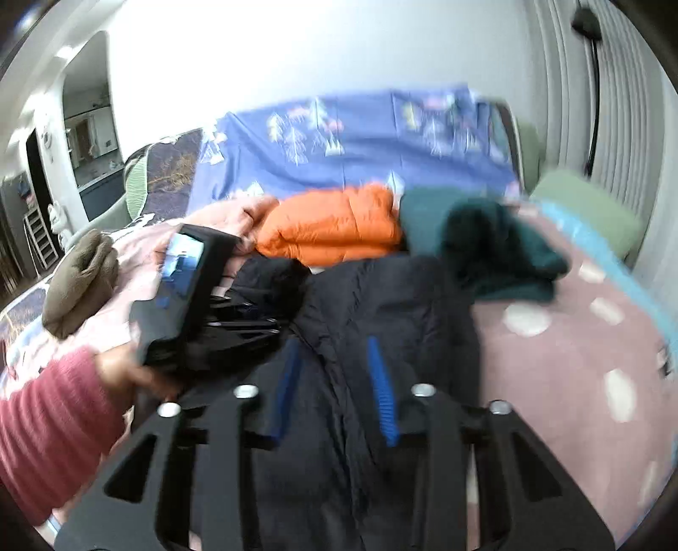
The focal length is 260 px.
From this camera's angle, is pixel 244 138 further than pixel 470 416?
Yes

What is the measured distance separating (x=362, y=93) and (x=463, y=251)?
995 mm

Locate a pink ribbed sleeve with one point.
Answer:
[47, 424]

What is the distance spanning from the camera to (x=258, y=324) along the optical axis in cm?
22.2

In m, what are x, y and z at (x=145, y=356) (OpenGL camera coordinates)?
(-0.128, -0.053, -0.138)

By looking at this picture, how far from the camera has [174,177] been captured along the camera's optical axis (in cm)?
115.4

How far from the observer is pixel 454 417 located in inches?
2.37

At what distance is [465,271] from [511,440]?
29.1cm

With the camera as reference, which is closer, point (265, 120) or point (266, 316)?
point (266, 316)

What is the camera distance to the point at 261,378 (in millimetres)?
83

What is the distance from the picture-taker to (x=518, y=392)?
0.620ft

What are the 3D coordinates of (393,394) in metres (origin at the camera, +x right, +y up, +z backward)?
(0.019, -0.036, -0.075)

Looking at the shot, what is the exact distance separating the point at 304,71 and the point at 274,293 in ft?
4.044

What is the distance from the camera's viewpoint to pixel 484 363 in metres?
0.229

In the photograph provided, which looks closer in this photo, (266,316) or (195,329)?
(195,329)

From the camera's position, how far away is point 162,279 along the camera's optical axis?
0.184 m

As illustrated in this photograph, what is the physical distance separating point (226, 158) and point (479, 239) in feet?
3.805

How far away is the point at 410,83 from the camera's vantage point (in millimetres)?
944
